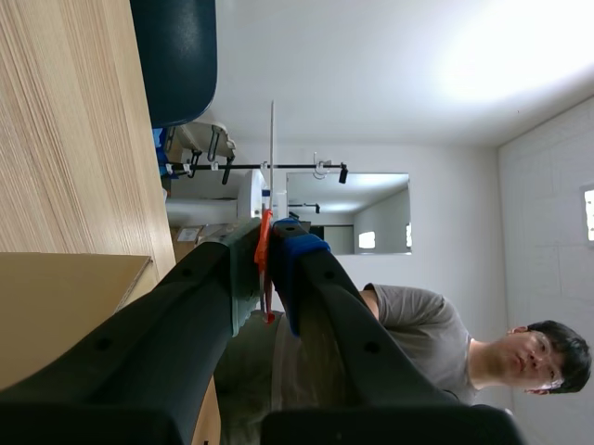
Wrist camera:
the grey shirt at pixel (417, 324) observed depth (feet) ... 3
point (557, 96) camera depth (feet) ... 6
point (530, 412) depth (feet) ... 7
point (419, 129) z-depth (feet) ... 7
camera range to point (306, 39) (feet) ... 4
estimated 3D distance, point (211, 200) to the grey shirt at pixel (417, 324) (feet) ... 6
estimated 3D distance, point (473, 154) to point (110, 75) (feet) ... 8
